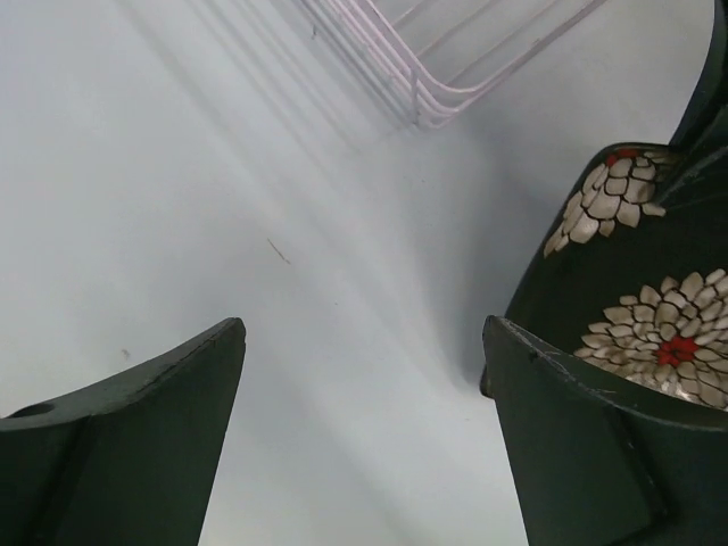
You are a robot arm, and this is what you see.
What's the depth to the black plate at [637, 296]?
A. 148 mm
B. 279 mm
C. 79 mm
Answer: B. 279 mm
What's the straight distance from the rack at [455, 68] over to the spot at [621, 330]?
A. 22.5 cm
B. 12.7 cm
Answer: A. 22.5 cm
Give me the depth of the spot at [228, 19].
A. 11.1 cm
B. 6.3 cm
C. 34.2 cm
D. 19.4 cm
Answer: C. 34.2 cm
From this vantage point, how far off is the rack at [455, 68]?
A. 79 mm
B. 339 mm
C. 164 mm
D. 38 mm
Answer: B. 339 mm
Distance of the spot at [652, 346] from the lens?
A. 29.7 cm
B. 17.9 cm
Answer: A. 29.7 cm
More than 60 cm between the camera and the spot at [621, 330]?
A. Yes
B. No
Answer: B. No
